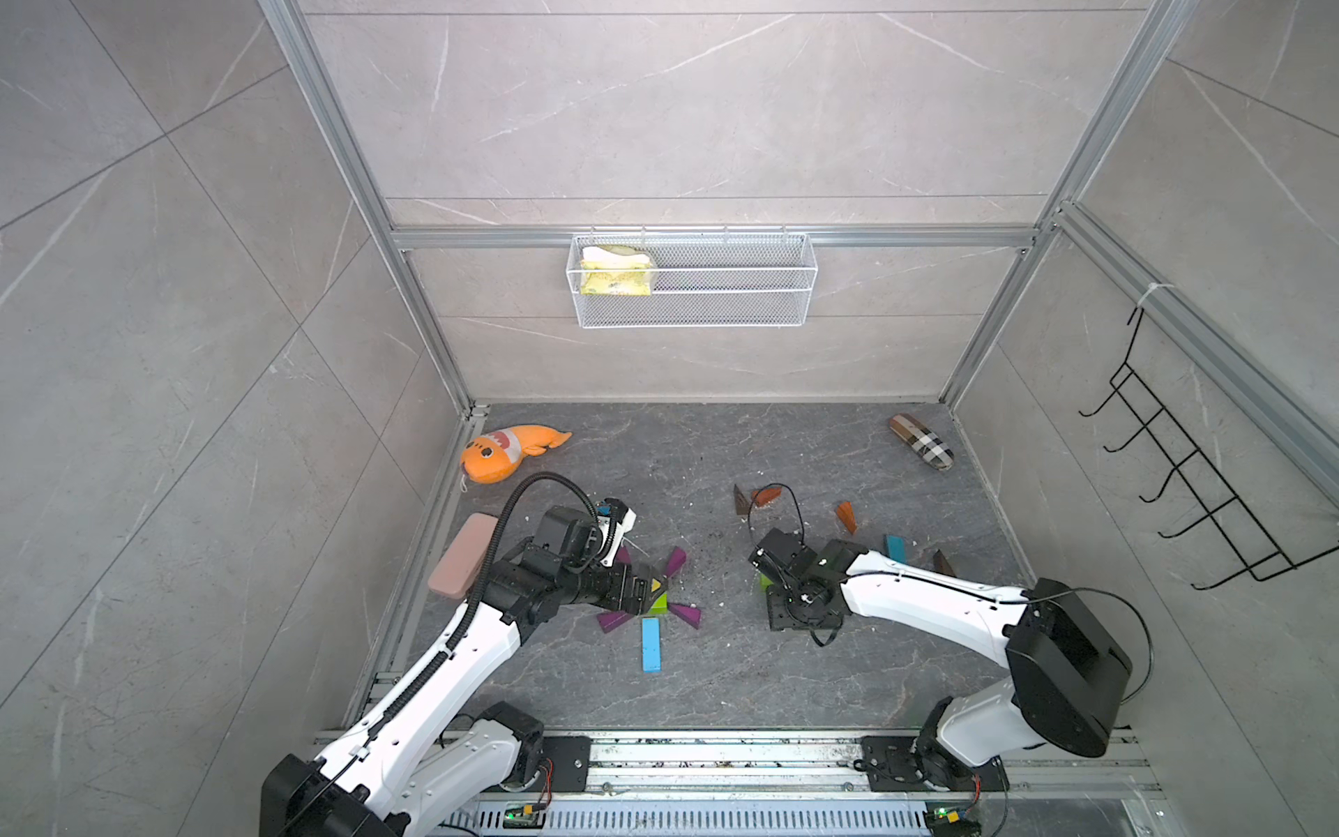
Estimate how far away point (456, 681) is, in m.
0.469
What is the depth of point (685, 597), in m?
0.918
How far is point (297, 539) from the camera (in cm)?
73.6
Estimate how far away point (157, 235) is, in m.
0.539
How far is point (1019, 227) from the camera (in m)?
0.937
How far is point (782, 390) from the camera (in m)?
1.248
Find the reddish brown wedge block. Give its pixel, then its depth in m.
(765, 494), 1.056 m
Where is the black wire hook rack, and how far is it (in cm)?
(1261, 560), 59.3 cm
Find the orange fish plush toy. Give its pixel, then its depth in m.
(487, 459), 1.017 m
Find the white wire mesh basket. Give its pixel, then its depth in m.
(774, 286), 0.901 m
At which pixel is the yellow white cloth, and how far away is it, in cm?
(613, 270), 88.5 cm
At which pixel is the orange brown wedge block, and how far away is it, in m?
(844, 510), 1.013 m
